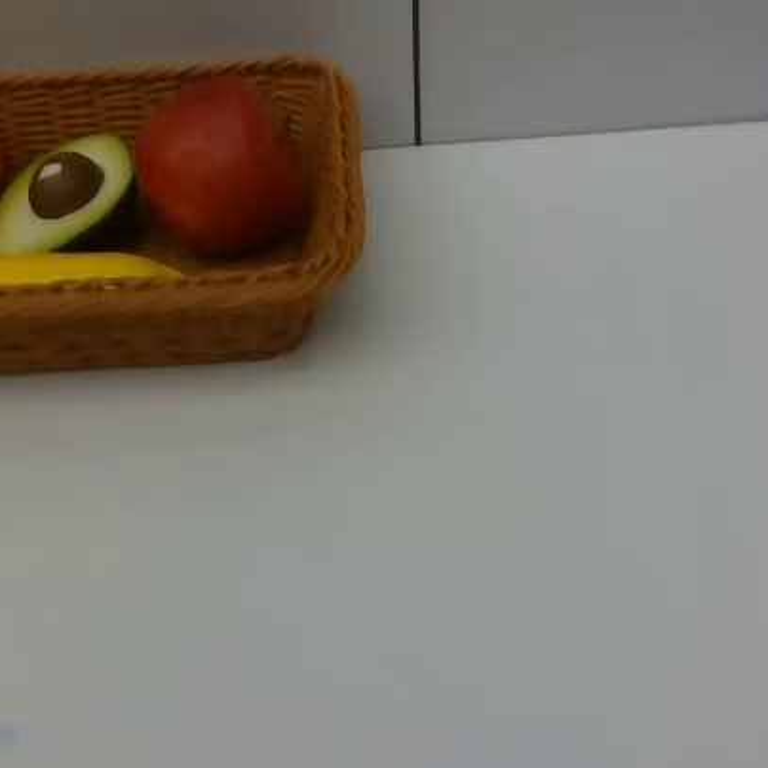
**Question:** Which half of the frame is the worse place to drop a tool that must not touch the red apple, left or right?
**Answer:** left

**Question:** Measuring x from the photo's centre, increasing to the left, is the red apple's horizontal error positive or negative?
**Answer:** positive

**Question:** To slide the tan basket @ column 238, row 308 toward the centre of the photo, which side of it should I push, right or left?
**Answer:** left

